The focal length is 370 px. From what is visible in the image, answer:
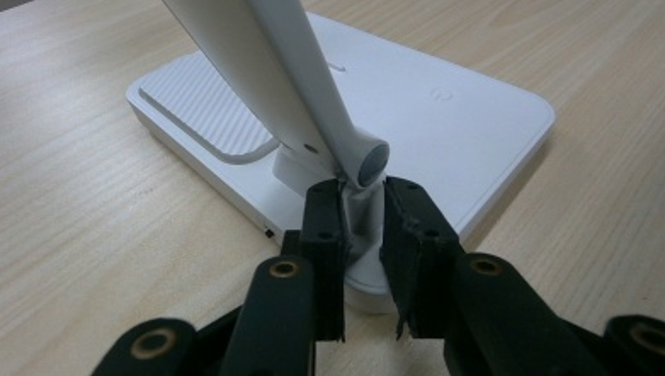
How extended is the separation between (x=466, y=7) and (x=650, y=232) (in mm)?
181

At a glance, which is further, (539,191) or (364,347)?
(539,191)

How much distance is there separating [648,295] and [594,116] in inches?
3.45

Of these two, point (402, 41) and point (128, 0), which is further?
point (128, 0)

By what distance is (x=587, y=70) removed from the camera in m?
0.189

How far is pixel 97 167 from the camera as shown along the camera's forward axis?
0.573ft

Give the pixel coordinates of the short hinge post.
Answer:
(356,235)

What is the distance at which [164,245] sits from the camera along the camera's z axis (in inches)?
5.60

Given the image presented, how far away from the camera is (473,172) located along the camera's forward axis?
133 mm

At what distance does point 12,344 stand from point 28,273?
2.8 cm

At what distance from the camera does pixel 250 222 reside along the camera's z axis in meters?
0.146

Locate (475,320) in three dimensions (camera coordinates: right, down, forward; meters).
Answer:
(0.023, 0.021, 0.059)

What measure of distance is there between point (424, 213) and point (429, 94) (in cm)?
9.9

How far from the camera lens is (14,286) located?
0.136 metres

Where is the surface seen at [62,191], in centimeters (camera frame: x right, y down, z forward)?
(-12.2, 0.2, 16.6)

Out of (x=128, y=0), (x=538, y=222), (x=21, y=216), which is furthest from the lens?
(x=128, y=0)

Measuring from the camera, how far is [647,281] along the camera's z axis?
0.380ft

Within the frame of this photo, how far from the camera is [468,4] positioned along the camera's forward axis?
247mm
